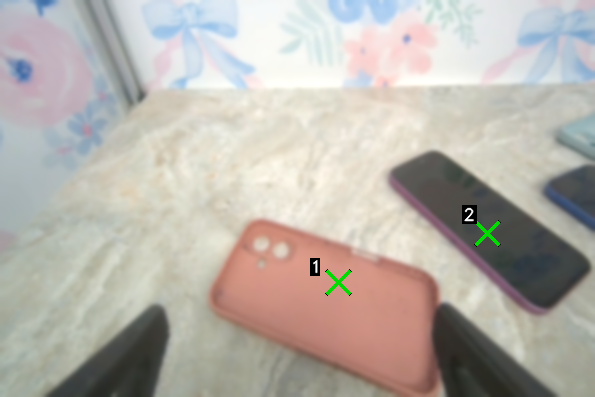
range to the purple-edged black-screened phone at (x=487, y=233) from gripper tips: 19.9 centimeters
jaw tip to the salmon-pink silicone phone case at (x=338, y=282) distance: 11.6 centimeters
